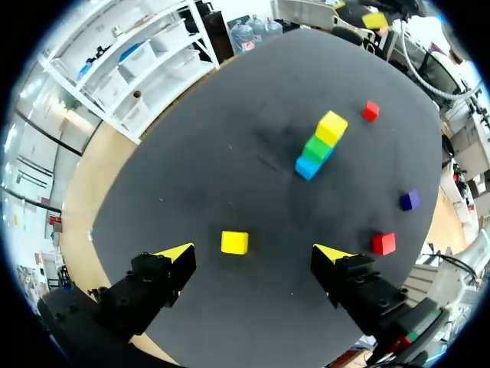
Q: From the camera's view, compared with the red cube seen at (x=383, y=241), is the yellow cube seen at (x=233, y=241) right or left?
A: left
Q: Picture-wise, does getting the yellow cube seen at (x=233, y=241) to the green cube seen at (x=315, y=151) require moving it down or up?
A: up
Q: To place the green cube seen at (x=315, y=151) at the yellow cube seen at (x=233, y=241), which direction across the image would it travel, left or right?
A: left
Q: Does the yellow cube seen at (x=233, y=241) have a width below 5 centimetres? Reply YES or NO.
A: YES
Q: In image coordinates, must the red cube seen at (x=383, y=241) move up or down to reach the green cube seen at (x=315, y=151)?
A: up
